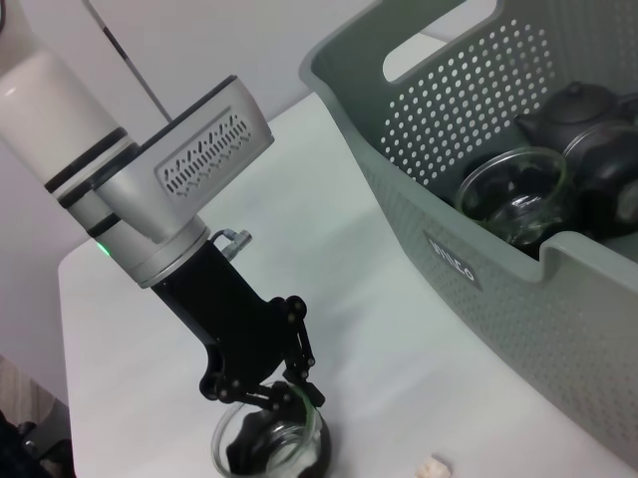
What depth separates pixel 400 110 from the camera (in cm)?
50.1

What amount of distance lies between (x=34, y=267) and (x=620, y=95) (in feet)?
2.40

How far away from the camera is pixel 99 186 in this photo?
322mm

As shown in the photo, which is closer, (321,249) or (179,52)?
(321,249)

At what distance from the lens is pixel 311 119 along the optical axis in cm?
79.5

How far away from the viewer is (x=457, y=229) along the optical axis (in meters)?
0.30

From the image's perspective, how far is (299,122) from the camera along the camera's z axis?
0.80 metres

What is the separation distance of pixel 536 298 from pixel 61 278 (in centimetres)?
66.9

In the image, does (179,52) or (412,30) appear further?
(179,52)

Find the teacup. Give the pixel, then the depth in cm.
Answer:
(274, 442), 40.9 cm

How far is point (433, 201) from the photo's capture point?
323 millimetres

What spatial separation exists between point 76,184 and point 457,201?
24.8 cm

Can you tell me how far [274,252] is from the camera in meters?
0.62

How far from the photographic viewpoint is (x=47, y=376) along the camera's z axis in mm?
931

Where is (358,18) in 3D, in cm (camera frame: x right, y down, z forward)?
(2.5, -16.6, 45.2)

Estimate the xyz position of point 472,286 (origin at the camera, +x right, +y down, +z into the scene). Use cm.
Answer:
(8.7, 2.6, 36.0)

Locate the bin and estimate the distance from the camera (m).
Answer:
[478,229], 0.292 m

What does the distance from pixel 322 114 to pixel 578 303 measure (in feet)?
1.94

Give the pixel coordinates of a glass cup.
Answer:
[510, 199]

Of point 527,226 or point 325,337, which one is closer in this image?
point 527,226

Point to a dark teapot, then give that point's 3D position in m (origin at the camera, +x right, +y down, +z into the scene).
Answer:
(583, 119), at (0.207, -0.098, 0.488)
